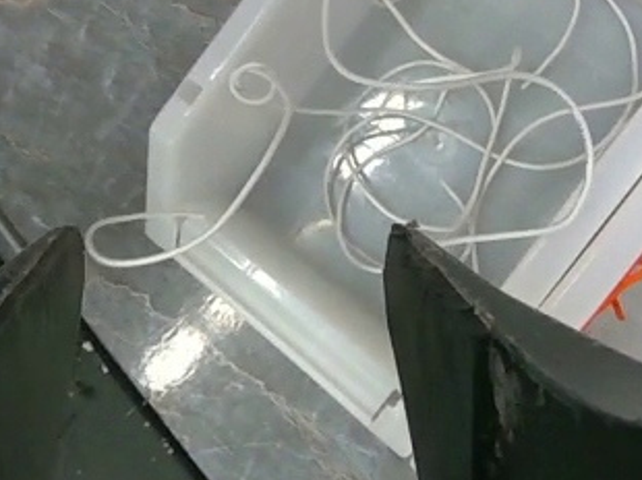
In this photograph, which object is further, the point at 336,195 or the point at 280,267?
the point at 336,195

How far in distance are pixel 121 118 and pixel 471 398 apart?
263 millimetres

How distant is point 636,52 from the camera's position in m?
0.282

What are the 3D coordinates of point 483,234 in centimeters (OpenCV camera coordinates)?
(5.7, -0.3, 29.3)

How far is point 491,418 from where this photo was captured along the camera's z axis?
9.4 centimetres

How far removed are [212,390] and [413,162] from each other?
0.117 meters

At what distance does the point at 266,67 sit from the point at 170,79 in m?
0.087

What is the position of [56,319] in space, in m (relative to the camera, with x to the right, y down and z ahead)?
(-0.042, 0.013, 0.127)

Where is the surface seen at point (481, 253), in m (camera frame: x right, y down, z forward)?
(0.056, 0.004, 0.294)

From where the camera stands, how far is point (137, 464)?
12.85 inches

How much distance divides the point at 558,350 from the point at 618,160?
134 millimetres

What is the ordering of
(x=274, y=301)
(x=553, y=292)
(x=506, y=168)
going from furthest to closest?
(x=506, y=168)
(x=274, y=301)
(x=553, y=292)

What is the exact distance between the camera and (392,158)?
302 millimetres

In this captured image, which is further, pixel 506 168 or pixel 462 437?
pixel 506 168

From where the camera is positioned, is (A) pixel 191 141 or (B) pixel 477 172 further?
(B) pixel 477 172

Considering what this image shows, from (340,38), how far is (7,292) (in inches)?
8.21

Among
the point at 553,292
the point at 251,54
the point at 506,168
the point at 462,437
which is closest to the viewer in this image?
the point at 462,437

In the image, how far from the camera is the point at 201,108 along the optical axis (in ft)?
0.789

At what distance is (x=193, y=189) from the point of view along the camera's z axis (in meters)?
0.268

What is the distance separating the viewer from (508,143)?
0.293m

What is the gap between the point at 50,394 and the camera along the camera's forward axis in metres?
0.123

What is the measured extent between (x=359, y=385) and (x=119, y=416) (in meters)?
0.116

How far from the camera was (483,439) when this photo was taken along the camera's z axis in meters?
0.097
